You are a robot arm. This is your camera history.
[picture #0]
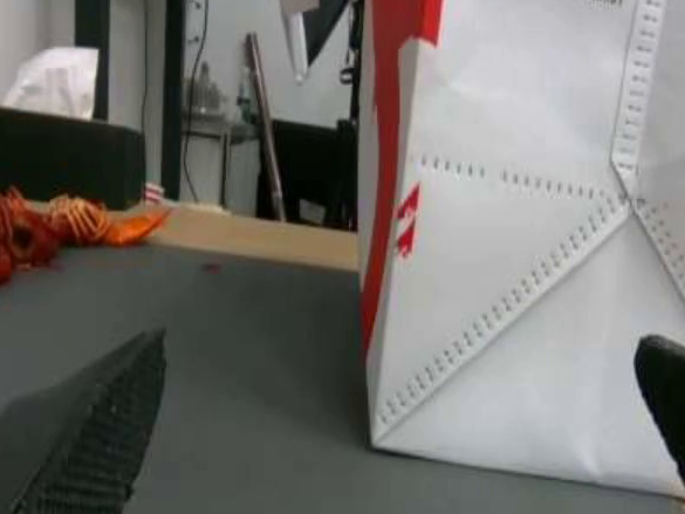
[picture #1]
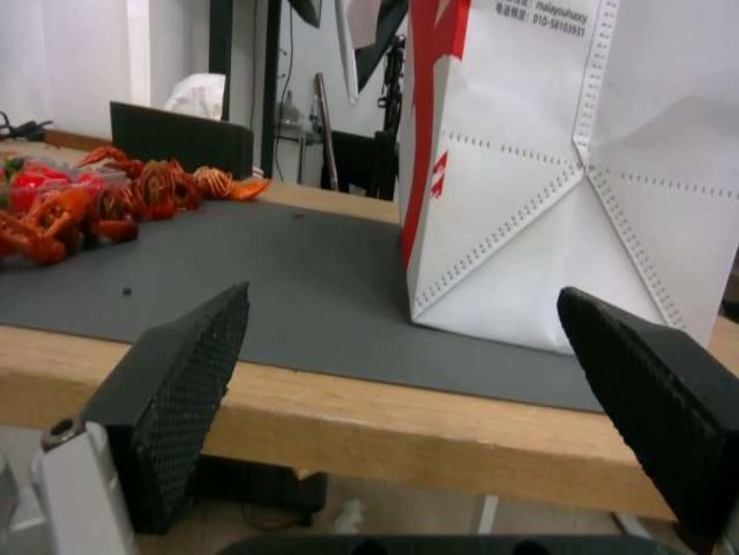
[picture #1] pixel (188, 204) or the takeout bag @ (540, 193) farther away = Pixel (188, 204)
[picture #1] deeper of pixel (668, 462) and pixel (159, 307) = Pixel (159, 307)
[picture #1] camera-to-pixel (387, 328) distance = 24.1 centimeters
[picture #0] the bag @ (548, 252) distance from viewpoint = 23.4 centimeters
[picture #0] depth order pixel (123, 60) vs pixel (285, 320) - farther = Pixel (123, 60)
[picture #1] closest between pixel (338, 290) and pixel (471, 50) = Pixel (471, 50)
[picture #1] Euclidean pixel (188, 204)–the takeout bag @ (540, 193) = 39.5 centimeters
